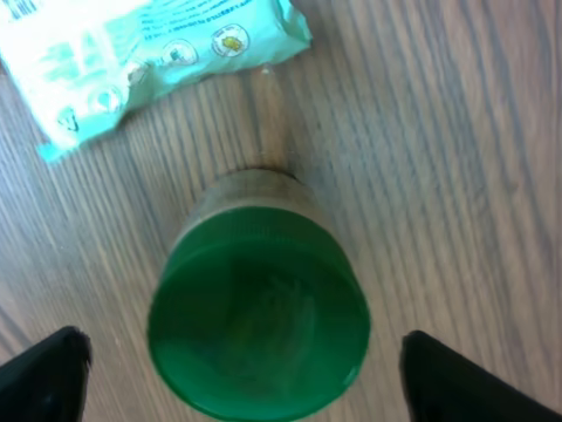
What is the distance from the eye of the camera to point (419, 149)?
0.182 metres

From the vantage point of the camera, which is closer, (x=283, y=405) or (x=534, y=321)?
(x=283, y=405)

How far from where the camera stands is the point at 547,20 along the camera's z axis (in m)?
0.169

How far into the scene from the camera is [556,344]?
0.223 metres

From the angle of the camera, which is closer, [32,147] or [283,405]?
[283,405]

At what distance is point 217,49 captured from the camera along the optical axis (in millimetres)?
132

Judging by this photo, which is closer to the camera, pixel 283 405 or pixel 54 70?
pixel 283 405

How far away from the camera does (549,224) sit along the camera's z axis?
199 millimetres

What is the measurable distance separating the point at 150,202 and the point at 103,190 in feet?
0.076

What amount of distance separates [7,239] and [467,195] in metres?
0.230

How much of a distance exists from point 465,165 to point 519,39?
0.057 metres

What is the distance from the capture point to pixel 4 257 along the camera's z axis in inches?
7.26

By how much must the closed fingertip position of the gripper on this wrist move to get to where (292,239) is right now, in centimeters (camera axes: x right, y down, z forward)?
(1.0, -2.7, 0.7)

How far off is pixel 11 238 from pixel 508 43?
0.822 ft

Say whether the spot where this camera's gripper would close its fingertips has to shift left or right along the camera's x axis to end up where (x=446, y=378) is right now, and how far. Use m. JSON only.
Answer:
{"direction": "right", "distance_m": 0.041}

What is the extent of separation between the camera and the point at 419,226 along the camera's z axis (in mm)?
195

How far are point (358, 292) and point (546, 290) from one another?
0.527 feet

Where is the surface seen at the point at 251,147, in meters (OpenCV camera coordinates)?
(-0.014, -0.030, 0.176)

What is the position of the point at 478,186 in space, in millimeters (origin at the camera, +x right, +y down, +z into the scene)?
(95, -12, 190)

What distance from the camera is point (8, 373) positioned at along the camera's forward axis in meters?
0.064

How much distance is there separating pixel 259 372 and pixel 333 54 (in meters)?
0.131

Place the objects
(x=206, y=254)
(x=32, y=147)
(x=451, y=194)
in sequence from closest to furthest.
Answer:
1. (x=206, y=254)
2. (x=32, y=147)
3. (x=451, y=194)

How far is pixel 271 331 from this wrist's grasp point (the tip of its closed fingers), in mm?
14

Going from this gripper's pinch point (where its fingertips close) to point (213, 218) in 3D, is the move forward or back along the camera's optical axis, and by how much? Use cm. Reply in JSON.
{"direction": "forward", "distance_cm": 2.1}

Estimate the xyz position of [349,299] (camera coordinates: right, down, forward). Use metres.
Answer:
(0.018, 0.024, 0.105)

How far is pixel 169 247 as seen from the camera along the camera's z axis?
0.619 ft

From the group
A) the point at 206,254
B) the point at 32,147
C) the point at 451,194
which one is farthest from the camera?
the point at 451,194
